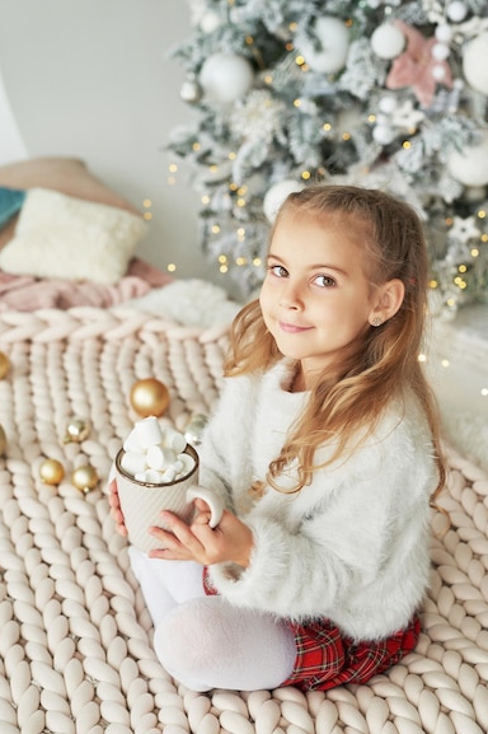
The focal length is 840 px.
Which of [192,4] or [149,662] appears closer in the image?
[149,662]

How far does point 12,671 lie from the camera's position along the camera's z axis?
1035mm

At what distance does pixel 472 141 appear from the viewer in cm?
178

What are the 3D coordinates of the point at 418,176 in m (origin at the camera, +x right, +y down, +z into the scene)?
(0.39, -0.43, 1.89)

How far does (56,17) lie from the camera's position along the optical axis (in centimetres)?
240

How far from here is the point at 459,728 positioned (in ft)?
3.16

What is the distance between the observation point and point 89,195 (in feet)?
7.21

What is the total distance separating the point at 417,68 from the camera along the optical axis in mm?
1798

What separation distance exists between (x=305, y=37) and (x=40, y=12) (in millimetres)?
939

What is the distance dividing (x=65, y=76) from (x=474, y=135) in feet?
4.16

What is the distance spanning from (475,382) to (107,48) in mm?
1453

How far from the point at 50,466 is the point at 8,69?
1525 mm

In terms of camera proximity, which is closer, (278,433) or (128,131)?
(278,433)

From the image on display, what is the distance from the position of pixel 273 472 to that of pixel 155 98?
183 centimetres

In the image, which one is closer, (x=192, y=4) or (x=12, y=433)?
(x=12, y=433)

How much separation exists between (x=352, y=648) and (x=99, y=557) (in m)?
0.39

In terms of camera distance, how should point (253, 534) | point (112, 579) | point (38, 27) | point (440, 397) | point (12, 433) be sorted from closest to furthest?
point (253, 534) < point (112, 579) < point (12, 433) < point (440, 397) < point (38, 27)

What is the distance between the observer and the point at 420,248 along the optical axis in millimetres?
985

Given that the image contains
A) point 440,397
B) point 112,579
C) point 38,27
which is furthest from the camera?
point 38,27

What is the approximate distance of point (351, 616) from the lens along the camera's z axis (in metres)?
1.02

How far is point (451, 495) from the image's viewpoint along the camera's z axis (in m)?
1.34

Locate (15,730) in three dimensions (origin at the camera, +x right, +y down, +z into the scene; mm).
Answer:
(-259, 412, 963)

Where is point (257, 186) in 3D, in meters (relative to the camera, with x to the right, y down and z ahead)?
(0.04, -0.52, 2.42)
